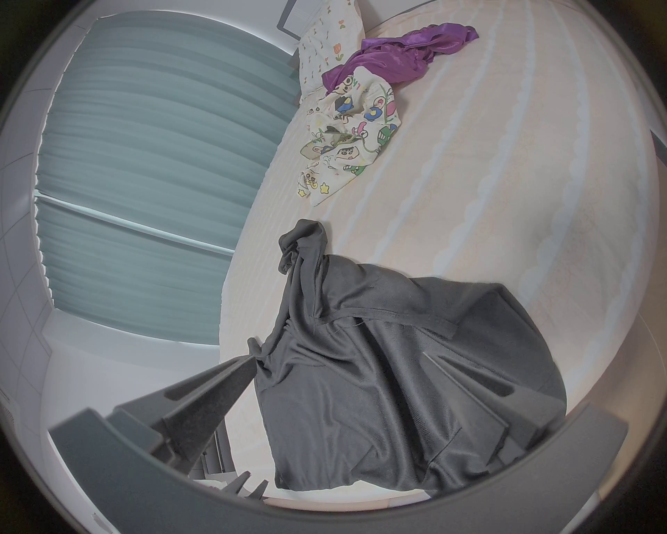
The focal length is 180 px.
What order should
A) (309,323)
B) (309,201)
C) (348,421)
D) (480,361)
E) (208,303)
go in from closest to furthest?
(480,361) < (348,421) < (309,323) < (309,201) < (208,303)

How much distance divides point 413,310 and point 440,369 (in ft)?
0.319

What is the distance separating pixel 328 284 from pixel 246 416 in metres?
0.592

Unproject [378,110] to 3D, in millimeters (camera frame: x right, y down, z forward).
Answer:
(70, -243, 219)

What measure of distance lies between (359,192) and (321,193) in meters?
0.090

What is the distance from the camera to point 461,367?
0.207ft

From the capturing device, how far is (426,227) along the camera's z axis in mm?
178

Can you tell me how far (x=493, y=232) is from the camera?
123 millimetres

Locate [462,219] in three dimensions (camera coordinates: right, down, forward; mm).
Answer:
(125, -46, 147)

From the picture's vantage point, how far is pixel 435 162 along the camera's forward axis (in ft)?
0.588

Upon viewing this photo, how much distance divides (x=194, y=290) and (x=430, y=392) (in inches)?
86.12

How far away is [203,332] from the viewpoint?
1975mm

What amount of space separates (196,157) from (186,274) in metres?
1.116

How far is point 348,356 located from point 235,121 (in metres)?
1.664

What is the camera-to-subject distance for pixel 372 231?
0.778ft

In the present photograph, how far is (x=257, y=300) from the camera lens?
1.811 feet

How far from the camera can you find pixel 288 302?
0.358 m

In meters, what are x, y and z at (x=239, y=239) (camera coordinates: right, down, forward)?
(-0.665, -0.198, 1.194)

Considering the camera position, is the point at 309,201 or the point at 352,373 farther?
the point at 309,201

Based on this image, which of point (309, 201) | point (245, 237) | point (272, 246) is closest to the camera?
point (309, 201)

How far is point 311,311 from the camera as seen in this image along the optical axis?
10.76 inches

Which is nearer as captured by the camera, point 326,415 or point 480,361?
point 480,361

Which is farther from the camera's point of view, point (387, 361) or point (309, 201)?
point (309, 201)
